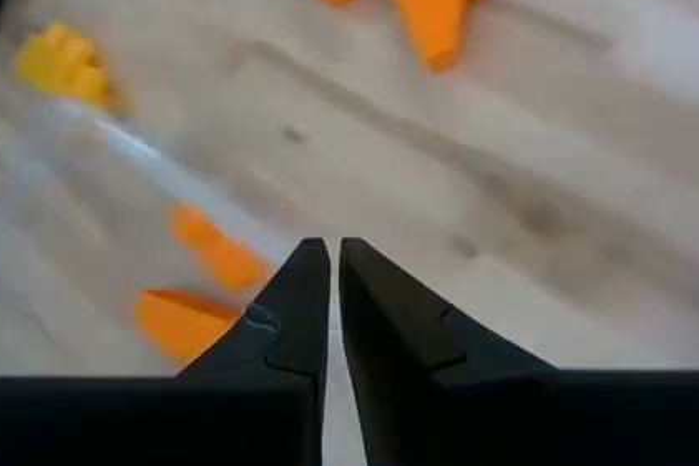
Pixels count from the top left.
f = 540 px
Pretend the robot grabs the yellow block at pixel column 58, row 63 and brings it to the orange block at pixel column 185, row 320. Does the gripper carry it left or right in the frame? right
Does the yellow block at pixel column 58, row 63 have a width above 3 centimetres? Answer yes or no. yes
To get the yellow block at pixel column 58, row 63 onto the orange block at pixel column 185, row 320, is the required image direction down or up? down
